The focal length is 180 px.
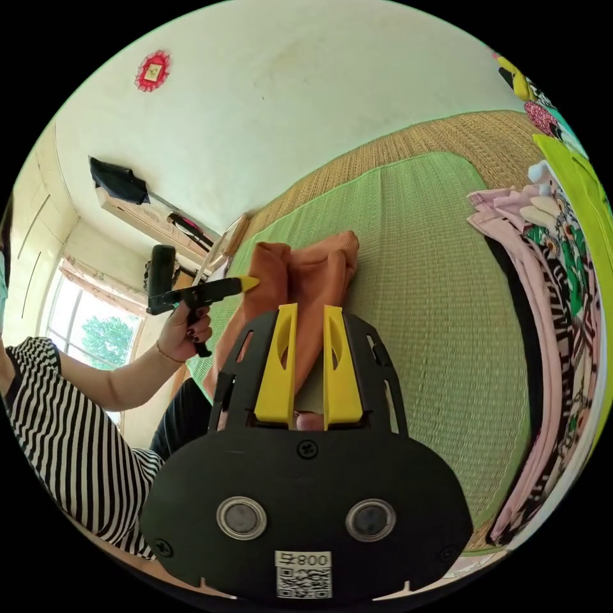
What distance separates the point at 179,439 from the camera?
17.69 inches

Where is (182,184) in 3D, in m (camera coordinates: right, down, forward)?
(-0.957, -0.962, 0.956)

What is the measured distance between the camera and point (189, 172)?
846mm

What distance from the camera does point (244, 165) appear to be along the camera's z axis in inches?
31.37

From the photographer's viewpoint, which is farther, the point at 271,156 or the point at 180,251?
the point at 180,251

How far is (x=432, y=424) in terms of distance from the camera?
161 millimetres

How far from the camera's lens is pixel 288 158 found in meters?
0.722

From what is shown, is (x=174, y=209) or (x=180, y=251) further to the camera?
(x=180, y=251)

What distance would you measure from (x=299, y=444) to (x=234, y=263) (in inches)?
43.91

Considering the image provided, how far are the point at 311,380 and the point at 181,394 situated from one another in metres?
0.671

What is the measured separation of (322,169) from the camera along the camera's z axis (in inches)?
27.57

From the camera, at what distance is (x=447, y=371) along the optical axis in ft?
0.579

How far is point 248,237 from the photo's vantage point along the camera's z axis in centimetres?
102.2

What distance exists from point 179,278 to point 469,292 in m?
3.398

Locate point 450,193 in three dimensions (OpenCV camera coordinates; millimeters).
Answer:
(286, -239, 246)

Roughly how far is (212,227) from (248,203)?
582 millimetres

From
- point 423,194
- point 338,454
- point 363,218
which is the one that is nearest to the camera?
point 338,454

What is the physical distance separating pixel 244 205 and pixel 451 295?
135.9 cm

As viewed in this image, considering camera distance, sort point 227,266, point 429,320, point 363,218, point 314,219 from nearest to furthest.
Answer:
1. point 429,320
2. point 363,218
3. point 314,219
4. point 227,266

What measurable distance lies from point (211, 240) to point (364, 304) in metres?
1.783

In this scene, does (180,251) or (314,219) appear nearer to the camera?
(314,219)

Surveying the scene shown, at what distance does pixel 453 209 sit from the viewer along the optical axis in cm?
23.6

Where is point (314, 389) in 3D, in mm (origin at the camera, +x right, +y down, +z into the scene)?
(9, 133, 292)
